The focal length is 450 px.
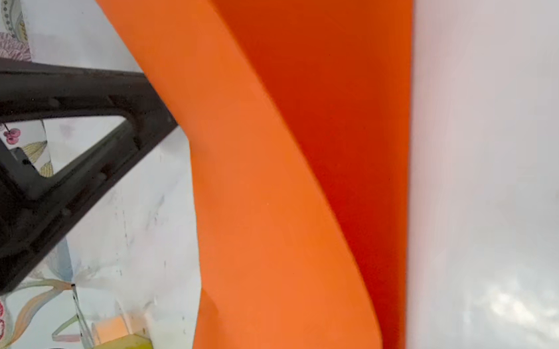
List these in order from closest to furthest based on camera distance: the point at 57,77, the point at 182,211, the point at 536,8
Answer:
the point at 536,8 → the point at 57,77 → the point at 182,211

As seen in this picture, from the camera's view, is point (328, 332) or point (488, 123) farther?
point (328, 332)

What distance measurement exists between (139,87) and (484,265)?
0.12 metres

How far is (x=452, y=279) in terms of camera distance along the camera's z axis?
0.07 m

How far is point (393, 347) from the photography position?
0.08m

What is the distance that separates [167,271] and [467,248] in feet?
0.57

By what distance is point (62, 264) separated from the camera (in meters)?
0.70

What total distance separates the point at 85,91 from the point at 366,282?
0.347 feet

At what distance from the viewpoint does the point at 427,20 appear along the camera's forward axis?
6.1cm

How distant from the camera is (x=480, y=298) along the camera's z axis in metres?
0.06

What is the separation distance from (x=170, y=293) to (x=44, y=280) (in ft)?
1.83

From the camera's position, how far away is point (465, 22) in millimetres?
55

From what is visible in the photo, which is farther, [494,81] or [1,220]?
[1,220]

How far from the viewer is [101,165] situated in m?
0.16

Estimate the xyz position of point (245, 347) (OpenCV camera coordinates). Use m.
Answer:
(-0.009, 0.049, 0.134)

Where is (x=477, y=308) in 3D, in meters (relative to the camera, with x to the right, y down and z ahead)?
(0.030, 0.019, 0.062)

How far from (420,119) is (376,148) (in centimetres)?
1.0

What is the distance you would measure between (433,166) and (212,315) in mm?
110

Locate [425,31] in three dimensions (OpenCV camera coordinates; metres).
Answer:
(0.021, -0.019, 0.062)

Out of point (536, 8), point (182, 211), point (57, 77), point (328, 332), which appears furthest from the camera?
point (182, 211)

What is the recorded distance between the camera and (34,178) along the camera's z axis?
0.17 meters

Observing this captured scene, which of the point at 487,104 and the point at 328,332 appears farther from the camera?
the point at 328,332

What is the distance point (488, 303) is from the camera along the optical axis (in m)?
0.06
